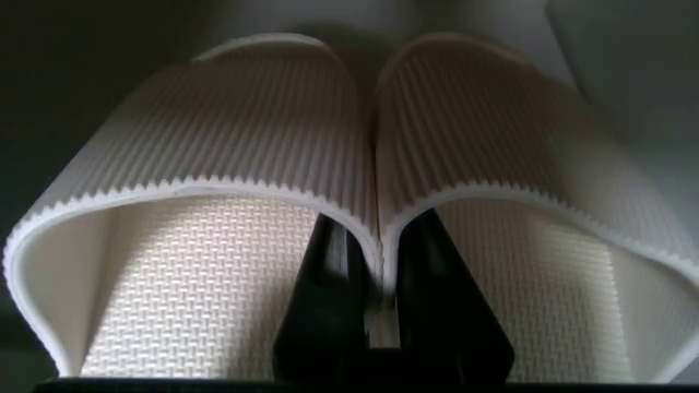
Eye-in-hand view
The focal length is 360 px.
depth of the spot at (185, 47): 256 millimeters
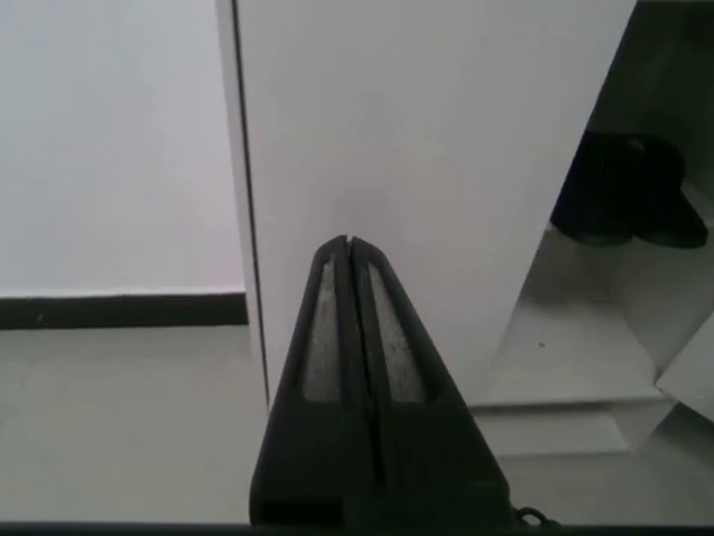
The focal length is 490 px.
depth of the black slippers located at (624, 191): 597 millimeters
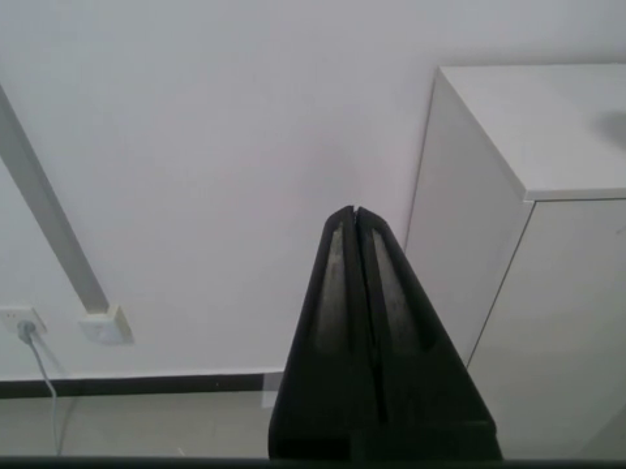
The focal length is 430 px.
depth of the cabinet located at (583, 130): 447 millimeters
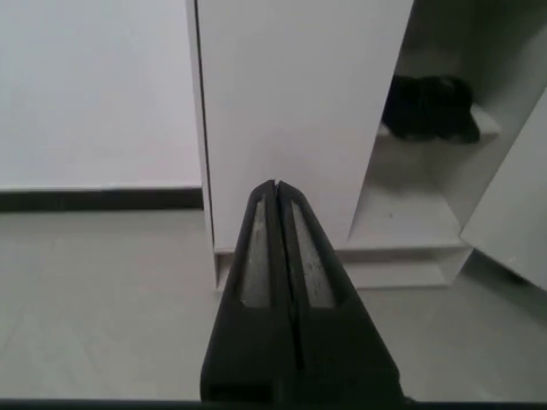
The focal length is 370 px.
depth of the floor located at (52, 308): 813 millimeters
